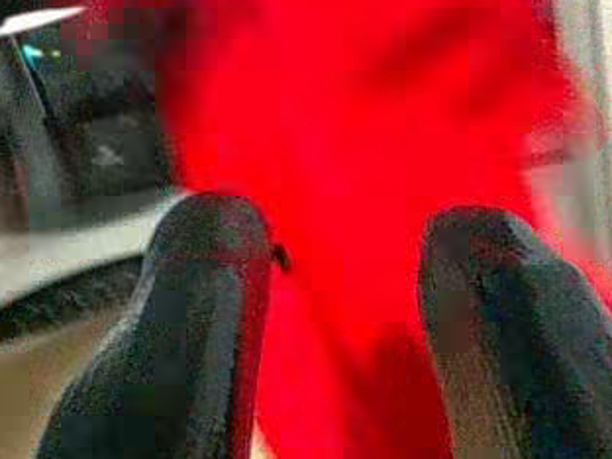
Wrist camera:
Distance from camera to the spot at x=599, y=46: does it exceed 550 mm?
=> No.
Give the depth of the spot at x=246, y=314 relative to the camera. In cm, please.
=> 7.6 cm.
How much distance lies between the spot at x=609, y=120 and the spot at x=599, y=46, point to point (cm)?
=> 3.4 cm.
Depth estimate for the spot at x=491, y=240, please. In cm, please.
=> 8.9 cm.
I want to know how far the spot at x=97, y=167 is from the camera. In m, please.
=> 0.797 m.
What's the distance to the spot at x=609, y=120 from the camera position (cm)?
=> 35.8 cm.
